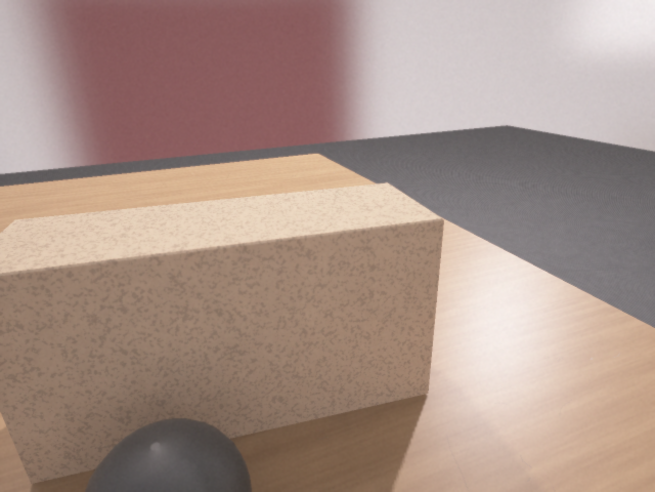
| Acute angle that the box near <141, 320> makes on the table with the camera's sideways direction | 16° |
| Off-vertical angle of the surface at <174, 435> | 77° |
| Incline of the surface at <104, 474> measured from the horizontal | 36° |
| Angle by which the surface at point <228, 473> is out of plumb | 37° |
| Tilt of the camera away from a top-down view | 66° |
